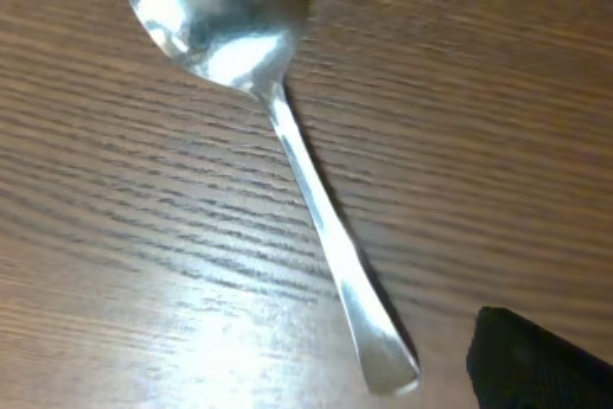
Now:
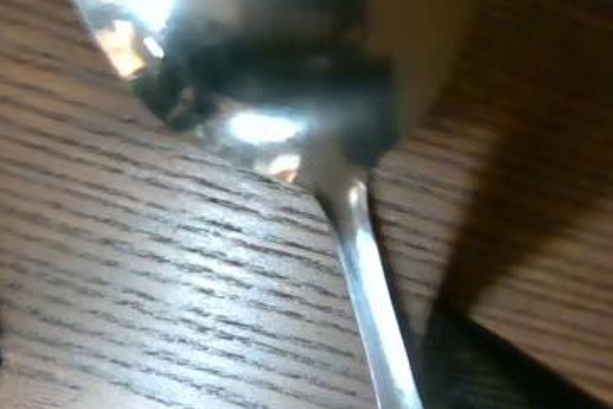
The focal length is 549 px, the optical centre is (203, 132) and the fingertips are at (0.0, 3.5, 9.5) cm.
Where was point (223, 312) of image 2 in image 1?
[223, 199]
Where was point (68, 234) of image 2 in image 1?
[128, 154]
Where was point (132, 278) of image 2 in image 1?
[168, 181]
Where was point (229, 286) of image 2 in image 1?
[225, 181]
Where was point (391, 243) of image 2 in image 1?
[313, 139]
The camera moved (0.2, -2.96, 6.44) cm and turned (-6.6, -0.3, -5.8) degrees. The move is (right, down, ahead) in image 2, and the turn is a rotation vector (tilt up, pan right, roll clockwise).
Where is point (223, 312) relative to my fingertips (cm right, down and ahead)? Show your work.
Match in image 1: (223, 199)
Lens distortion: small
Corrected for the turn = (223, 199) rotated by (6.6, 0.3, 5.8) degrees = (222, 137)
Parallax in y = 137 - 312 = -175 px
Pixels from centre = 137 - 132 = 5 px
Depth = (focal length * move down - pixels from centre * move ahead) / parallax = (549 * (-2.96) - 5 * 6.44) / (-175) = (-1625.04 - 32.2) / (-175) = -1657.24 / (-175) = 9.5 cm
Right of the camera = (x - centre x) * depth / focal length = (223 - 203) * 9.5 / 549 = 0.3 cm
Down from the camera = (y - centre y) * depth / focal length = (312 - 132) * 9.5 / 549 = 3.1 cm
From the fingertips = (right, down, depth) - fingertips = (0.3, 3.1, 9.5) - (0.0, 3.5, 9.5) = (0.3, -0.4, 0.0) cm
Between the fingers? yes
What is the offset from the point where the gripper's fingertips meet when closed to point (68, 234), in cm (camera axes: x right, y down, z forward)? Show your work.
Match in image 1: (128, 154)
Lens distortion: small
Corrected for the turn = (128, 154) rotated by (6.6, 0.3, 5.8) degrees = (132, 83)
Parallax in y = 83 - 234 = -151 px
Pixels from centre = 83 - 132 = -49 px
Depth = (focal length * move down - pixels from centre * move ahead) / parallax = (549 * (-2.96) - (-49) * 6.44) / (-151) = (-1625.04 - (-315.56)) / (-151) = -1309.48 / (-151) = 8.7 cm
Right of the camera = (x - centre x) * depth / focal length = (68 - 203) * 8.7 / 549 = -2.1 cm
Down from the camera = (y - centre y) * depth / focal length = (234 - 132) * 8.7 / 549 = 1.6 cm
From the fingertips = (right, down, depth) - fingertips = (-2.1, 1.6, 8.7) - (0.0, 3.5, 9.5) = (-2.1, -1.9, -0.8) cm
Between the fingers? no
